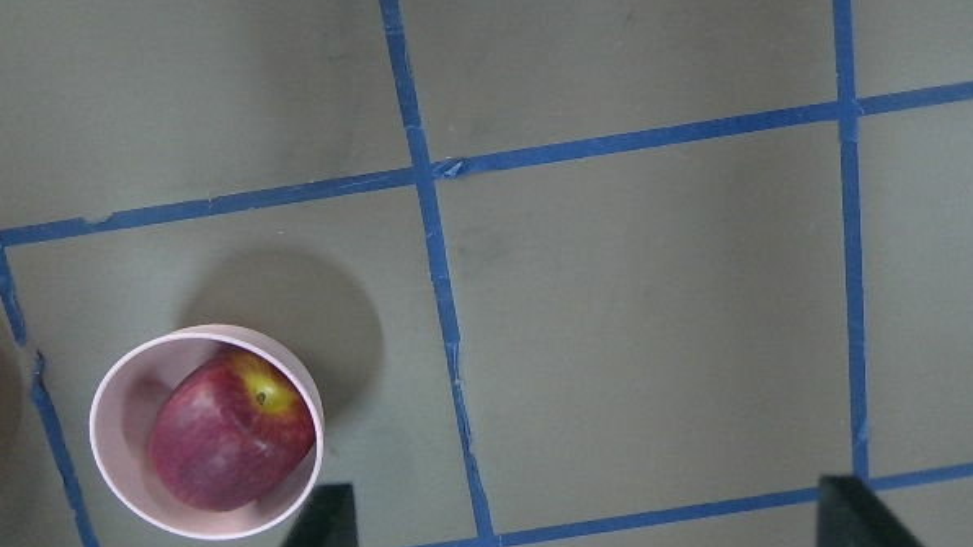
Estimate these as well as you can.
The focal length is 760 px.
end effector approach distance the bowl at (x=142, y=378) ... 0.238 metres
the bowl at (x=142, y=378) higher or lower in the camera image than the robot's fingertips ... Higher
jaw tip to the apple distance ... 0.265 metres
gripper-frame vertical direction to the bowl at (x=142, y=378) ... Down
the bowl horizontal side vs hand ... Left
